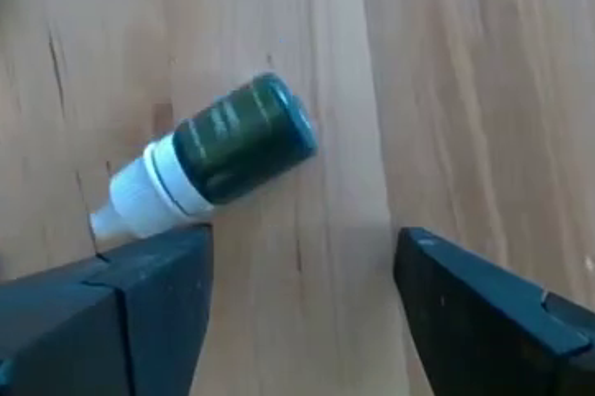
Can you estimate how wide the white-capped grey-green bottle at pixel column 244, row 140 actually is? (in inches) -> Roughly 0.7 in.
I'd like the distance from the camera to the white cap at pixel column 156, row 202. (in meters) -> Its depth is about 0.111 m.
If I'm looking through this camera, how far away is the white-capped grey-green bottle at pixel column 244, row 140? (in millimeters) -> The depth is 104 mm.
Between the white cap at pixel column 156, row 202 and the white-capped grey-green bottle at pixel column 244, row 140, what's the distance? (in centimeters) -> Approximately 2.4 cm.
